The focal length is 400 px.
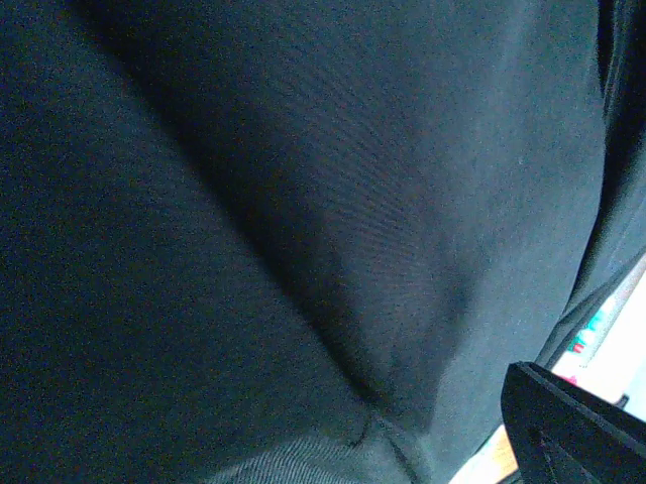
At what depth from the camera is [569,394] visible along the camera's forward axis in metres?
0.075

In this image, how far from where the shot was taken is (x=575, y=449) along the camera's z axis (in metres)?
0.068

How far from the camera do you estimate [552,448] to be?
0.081 m

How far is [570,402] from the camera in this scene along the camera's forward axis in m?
0.071

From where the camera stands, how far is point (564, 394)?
0.244 feet

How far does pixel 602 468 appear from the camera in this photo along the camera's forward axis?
0.204ft
